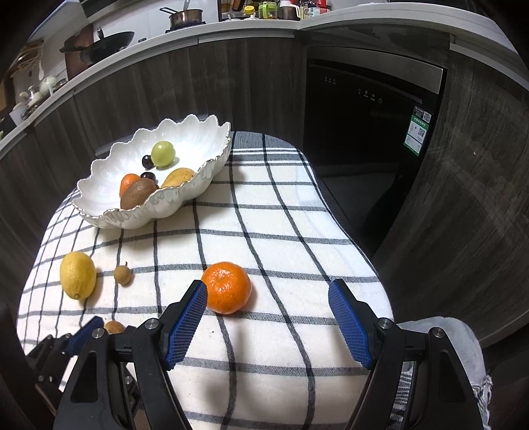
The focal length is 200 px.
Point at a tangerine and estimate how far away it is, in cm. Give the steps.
Position in the image: (226, 287)
Endpoints: (222, 261), (233, 313)
Size in pixels = sqrt((233 - 222)**2 + (313 - 261)**2) = 53 px
Real size ~ 4.5 cm
Distance = focal length * real size / size in pixels = 200 * 4.5 / 53 = 17.0 cm
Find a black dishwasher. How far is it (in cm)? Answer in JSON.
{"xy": [370, 109], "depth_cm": 36.8}
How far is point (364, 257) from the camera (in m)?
0.207
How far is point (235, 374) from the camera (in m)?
0.135
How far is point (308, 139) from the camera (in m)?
0.795
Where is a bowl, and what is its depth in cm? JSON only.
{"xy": [109, 215], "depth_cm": 17.4}
